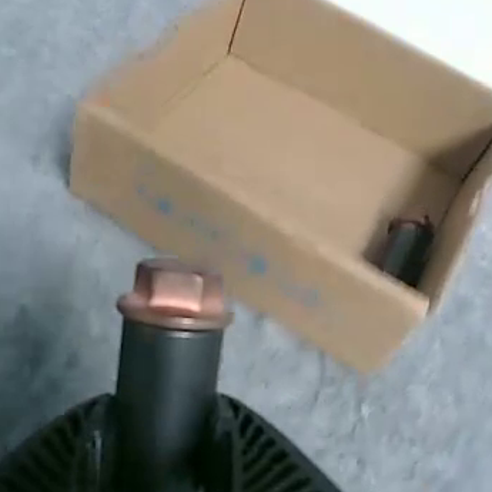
Q1. How wide does the hand have to open to take the copper hex-head bolt at (176,295)? Use centimeters.
A1. 1.2

Q2. how long the copper hex-head bolt at (176,295) is? Use centimeters.
A2. 1.7

Q3. How far apart are the cardboard box at (261,143) and the copper hex-head bolt at (176,295) in real space, point to point? Use centimeters.
A3. 23.2

Q4. How far does the camera sit from the cardboard box at (261,143)? Use centimeters.
A4. 32.9

